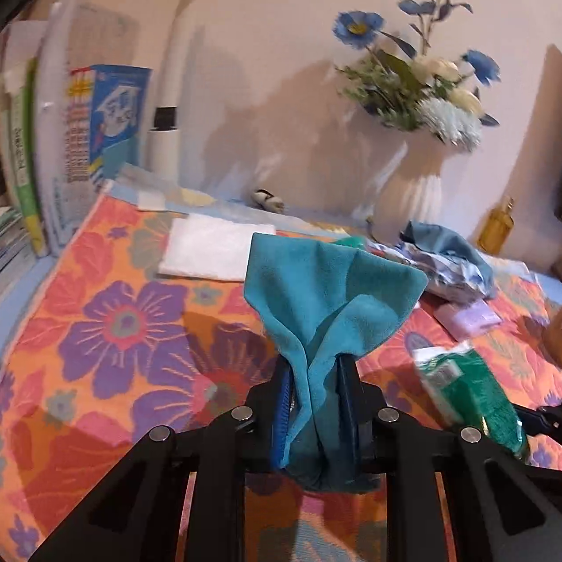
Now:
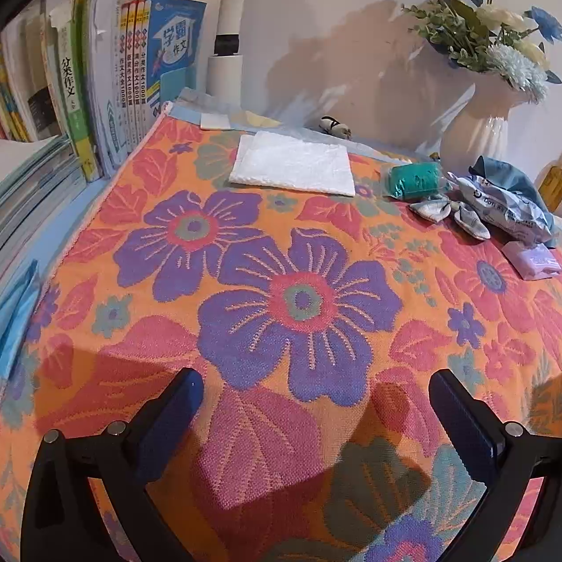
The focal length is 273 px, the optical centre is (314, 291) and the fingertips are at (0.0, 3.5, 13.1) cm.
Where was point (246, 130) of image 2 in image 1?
[180, 211]
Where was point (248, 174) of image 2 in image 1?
[176, 264]
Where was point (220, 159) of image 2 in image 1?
[153, 246]
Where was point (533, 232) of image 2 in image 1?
[466, 293]
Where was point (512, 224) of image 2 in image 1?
[443, 288]
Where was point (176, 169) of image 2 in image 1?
[112, 256]
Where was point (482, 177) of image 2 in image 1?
[411, 244]
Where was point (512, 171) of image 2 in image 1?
[442, 232]
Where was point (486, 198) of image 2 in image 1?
[415, 265]
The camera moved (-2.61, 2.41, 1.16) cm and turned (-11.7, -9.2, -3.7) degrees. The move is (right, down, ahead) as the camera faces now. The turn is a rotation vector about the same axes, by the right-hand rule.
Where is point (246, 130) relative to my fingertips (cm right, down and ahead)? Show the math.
In image 1: (180, 211)
Lens distortion: too large to triangulate
Estimated depth ≈ 26.0 cm
Right of the camera ≈ -7.6 cm
Down from the camera ≈ -18.0 cm
From the fingertips = (right, down, depth) - fingertips = (-7.6, -18.0, 26.0) - (0.0, 3.5, 13.1) = (-7.6, -21.5, 12.9) cm
Would the fingertips close on that exact spot? no
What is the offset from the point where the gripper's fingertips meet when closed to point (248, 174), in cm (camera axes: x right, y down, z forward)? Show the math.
In image 1: (176, 264)
Lens distortion: too large to triangulate
Estimated depth ≈ 21.3 cm
Right of the camera ≈ -5.6 cm
Down from the camera ≈ -10.0 cm
From the fingertips = (right, down, depth) - fingertips = (-5.6, -10.0, 21.3) - (0.0, 3.5, 13.1) = (-5.6, -13.5, 8.2) cm
Would the fingertips close on that exact spot? no
